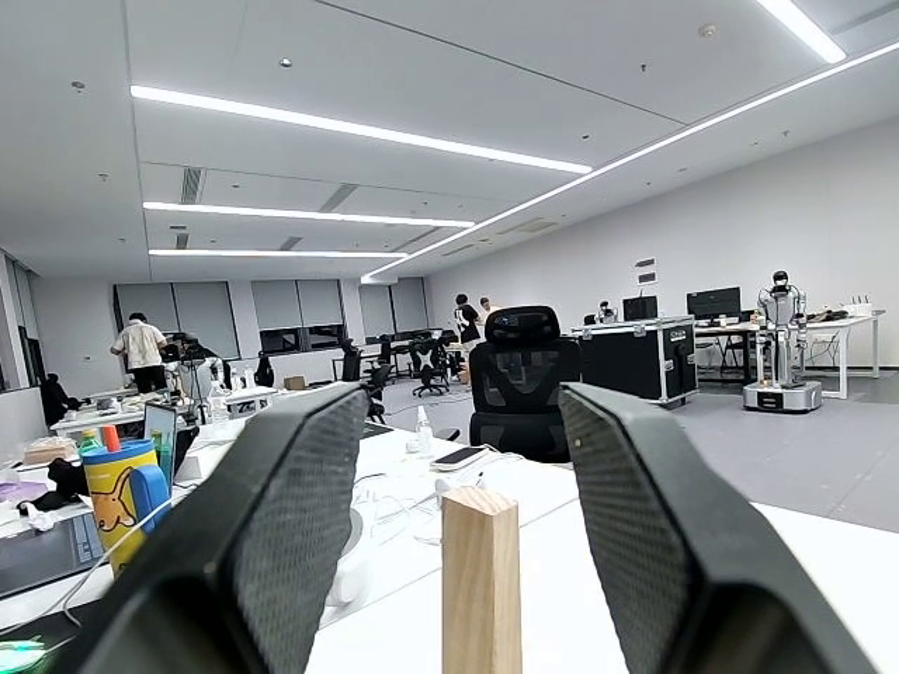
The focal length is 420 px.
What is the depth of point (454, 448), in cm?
113.9
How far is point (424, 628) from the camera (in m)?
0.46
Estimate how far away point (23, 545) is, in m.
0.81
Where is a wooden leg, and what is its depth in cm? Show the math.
Pixel: (482, 575)
Endpoints: (443, 580), (519, 580)
Size in the image = 519 - 443 = 76 px
Physical size ≈ 3.5 cm
Depth = focal length · physical size / size in the image = 420 · 3.5 / 76 = 19.3 cm
